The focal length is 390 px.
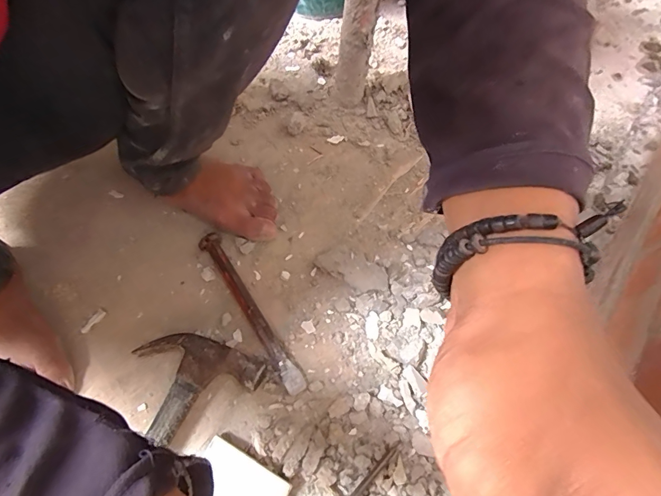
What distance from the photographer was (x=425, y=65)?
199 mm

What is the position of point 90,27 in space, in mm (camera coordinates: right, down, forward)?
(-150, -137, 237)

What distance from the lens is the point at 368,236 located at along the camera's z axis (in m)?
0.489

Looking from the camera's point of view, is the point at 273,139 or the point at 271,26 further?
the point at 273,139

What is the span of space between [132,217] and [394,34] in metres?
0.520

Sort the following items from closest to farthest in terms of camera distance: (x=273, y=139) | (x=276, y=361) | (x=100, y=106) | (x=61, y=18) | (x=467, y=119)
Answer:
(x=467, y=119), (x=61, y=18), (x=100, y=106), (x=276, y=361), (x=273, y=139)

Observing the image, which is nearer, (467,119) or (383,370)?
(467,119)

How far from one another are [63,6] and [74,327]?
32.5cm

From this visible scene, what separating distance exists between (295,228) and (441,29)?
12.94 inches

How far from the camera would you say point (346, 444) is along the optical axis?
37.1cm

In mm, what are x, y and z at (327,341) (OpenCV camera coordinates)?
(-3, 100, 420)

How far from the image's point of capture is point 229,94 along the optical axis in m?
0.307

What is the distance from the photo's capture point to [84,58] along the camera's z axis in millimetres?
264

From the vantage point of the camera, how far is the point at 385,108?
1.918 ft

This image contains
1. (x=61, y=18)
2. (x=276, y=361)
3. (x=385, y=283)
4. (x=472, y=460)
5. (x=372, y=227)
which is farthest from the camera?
(x=372, y=227)

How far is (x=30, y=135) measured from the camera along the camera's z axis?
33.6 cm

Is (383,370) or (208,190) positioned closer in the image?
(383,370)

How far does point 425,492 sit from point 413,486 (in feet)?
0.036

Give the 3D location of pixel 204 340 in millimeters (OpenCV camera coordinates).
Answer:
(-128, 94, 390)

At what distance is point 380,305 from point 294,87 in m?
0.380

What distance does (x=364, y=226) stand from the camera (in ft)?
1.631

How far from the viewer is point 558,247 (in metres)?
0.131

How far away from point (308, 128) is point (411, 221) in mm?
210
